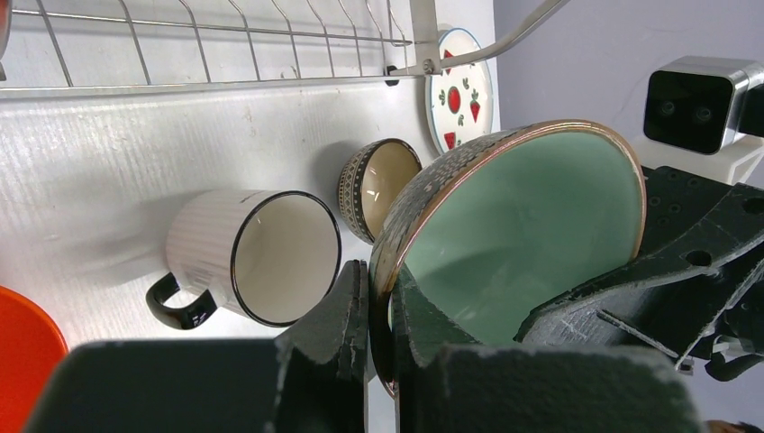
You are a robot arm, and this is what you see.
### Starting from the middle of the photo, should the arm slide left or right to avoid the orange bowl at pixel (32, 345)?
Right

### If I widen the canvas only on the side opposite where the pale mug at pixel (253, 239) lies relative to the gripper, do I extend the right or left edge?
Right

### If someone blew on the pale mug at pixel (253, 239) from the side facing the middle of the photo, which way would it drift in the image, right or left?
Left

